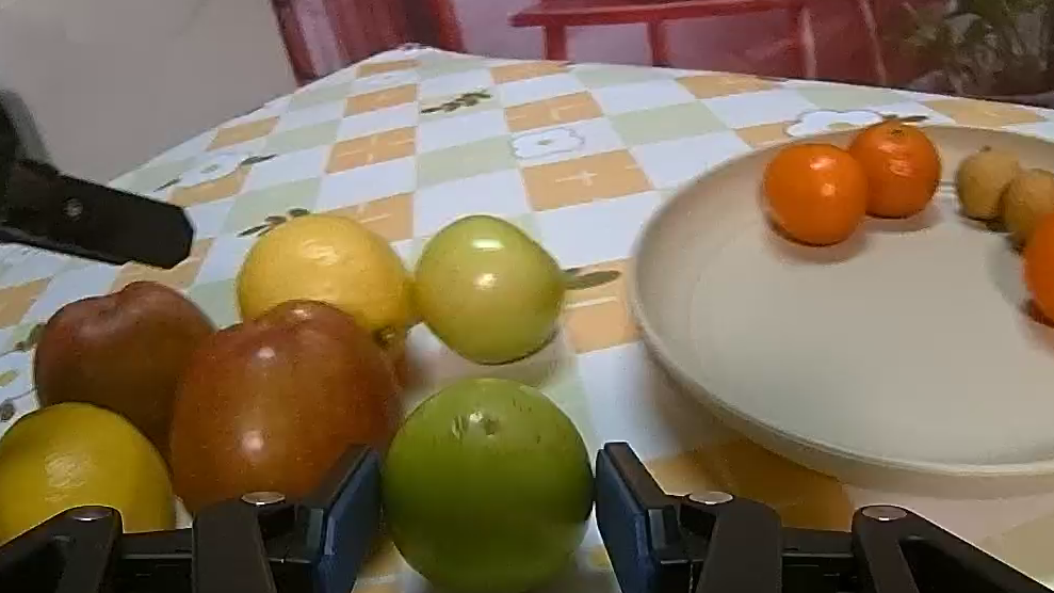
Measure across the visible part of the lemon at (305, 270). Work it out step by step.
True size ~ 5.5 cm
Edge pixels: (247, 257), (411, 294)
Size in pixels = sqrt((411 - 247)**2 + (294 - 257)**2) = 168 px
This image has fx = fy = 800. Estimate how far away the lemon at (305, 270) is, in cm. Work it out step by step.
Distance = focal length * true size / size in pixels = 800 * 5.5 / 168 = 26.2 cm
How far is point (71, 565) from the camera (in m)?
0.073
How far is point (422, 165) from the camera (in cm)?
42.9
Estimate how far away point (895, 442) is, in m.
0.179
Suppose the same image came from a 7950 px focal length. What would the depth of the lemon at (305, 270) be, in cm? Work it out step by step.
Distance = focal length * true size / size in pixels = 7950 * 5.5 / 168 = 260.3 cm
